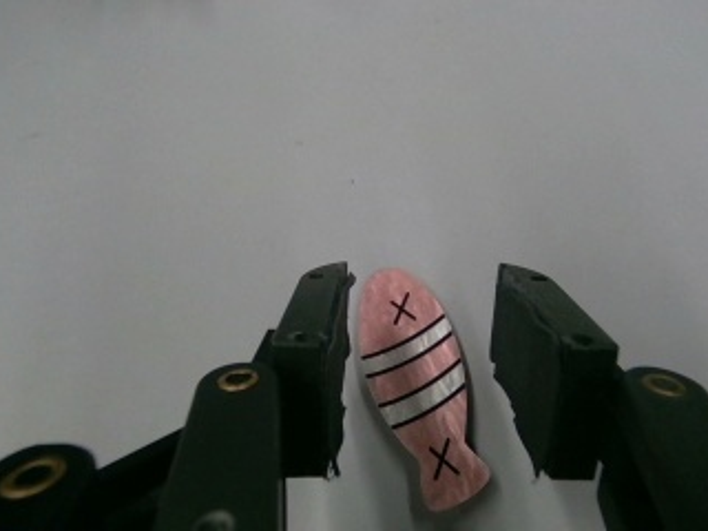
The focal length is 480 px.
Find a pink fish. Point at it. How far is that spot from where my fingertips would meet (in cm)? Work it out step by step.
Where the fingertips would meet: pixel (411, 293), depth ≈ 11.2 cm
Pink fish: pixel (410, 357), depth ≈ 9.7 cm
Forward = object depth − fingertip depth = 9.7 − 11.2 = -1.5 cm
Right of the fingertips ≈ -0.1 cm
Down from the fingertips ≈ 1.2 cm
Total distance = √(forward² + right² + down²) = √((-1.5)² + (-0.1)² + 1.2²) = 1.9 cm
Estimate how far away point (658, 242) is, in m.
0.129
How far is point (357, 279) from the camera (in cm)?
12.7
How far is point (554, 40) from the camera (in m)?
0.160
